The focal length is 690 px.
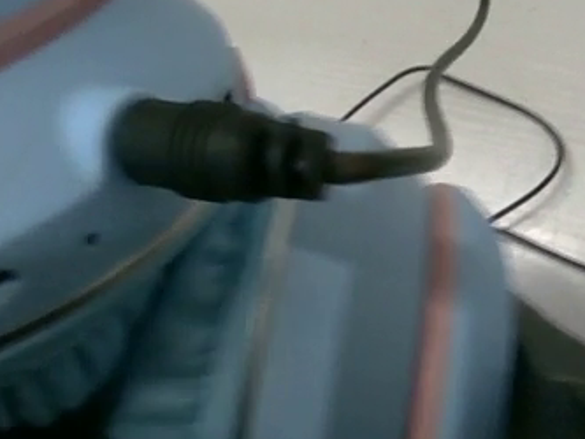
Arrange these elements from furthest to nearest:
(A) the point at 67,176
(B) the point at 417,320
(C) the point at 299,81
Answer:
(C) the point at 299,81, (B) the point at 417,320, (A) the point at 67,176

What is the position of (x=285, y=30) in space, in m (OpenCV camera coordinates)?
(-0.004, -0.108, 0.393)

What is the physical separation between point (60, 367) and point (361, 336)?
0.125 ft

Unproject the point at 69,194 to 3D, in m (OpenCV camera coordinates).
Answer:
(-0.024, -0.003, 0.077)

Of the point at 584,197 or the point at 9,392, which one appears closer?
the point at 9,392

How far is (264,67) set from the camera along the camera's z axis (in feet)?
1.296

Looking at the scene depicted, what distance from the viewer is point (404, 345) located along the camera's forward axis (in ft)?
0.317

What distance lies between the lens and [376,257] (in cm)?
10.1

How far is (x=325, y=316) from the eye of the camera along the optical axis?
0.094 m

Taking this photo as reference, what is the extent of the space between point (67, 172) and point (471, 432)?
0.062 meters

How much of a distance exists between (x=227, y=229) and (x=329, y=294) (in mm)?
17

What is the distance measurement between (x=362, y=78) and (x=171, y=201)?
11.51 inches

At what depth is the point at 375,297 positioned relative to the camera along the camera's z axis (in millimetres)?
97

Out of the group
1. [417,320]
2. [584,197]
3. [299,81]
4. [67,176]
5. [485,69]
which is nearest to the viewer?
[67,176]

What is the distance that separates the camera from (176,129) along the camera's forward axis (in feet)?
0.253

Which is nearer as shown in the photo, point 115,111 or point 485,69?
point 115,111

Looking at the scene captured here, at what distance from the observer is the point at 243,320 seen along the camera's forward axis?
9.3 centimetres

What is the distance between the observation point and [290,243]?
98mm

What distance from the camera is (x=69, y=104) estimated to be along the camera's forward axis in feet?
0.263

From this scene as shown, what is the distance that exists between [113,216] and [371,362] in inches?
1.54

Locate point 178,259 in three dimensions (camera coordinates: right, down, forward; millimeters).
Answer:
(-15, 5, 95)

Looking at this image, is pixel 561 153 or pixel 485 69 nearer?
pixel 561 153
